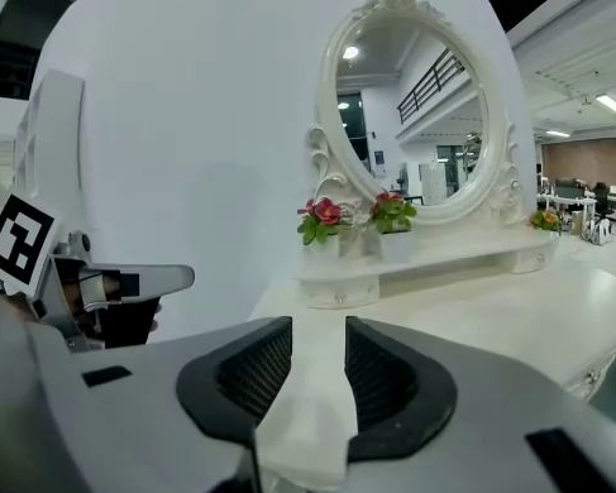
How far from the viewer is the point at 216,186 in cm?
51.1

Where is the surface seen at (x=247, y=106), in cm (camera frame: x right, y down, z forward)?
(-17.4, -38.1, 43.5)

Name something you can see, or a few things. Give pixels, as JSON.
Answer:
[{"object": "small knob", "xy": [590, 376]}]

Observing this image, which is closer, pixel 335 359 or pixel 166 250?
pixel 335 359

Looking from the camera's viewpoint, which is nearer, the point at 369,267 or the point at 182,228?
the point at 369,267

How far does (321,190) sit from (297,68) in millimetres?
350

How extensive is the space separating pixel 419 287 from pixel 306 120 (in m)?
0.513

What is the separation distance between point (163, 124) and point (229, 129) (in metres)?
0.256

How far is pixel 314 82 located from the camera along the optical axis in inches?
15.64

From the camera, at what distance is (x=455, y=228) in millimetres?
428

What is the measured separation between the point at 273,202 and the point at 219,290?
0.344m

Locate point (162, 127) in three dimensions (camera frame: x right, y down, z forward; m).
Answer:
(-0.482, -0.371, 0.467)

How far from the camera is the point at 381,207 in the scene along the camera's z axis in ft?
1.186

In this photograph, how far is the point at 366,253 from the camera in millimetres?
455

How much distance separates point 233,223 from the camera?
538 mm

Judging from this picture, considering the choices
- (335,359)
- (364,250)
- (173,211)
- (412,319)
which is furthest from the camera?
(173,211)

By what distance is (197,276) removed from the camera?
1.973 feet

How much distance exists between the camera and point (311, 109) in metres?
0.423
